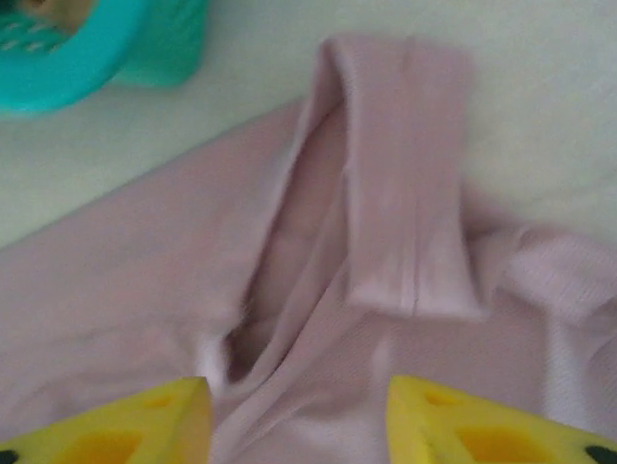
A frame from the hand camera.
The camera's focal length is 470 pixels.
How far back from the lens is the point at [591, 218] (millimetres)? Leave out the unit.
Answer: 182
Tell me how far into the scene the point at [356, 168] sits, measured from the camera. Measure in millimetres. Leave out the unit.
Answer: 193
Which one is farther, camera-wise: the point at [168, 255] or the point at [551, 226]?
Answer: point at [168, 255]
From where this photo was taken, how far away is the point at [525, 90] (millimetres)? Leave out the unit.
Answer: 186
Find the distance between the point at [6, 328] and the camera. Measure in millimetres. Leave out the unit.
Answer: 234
From the camera, how far is the point at [337, 7] (millimetres)? Leave out the unit.
Answer: 201
What's the 3D distance the point at [168, 255] to the point at [356, 168] (millimetres)? Leave out the unit.
Answer: 96
